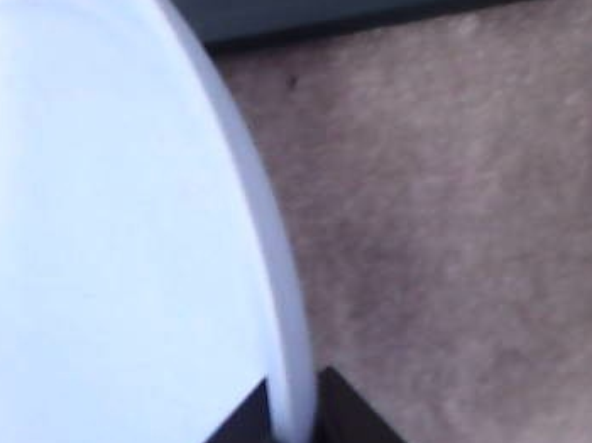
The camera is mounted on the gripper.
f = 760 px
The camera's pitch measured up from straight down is 31°.
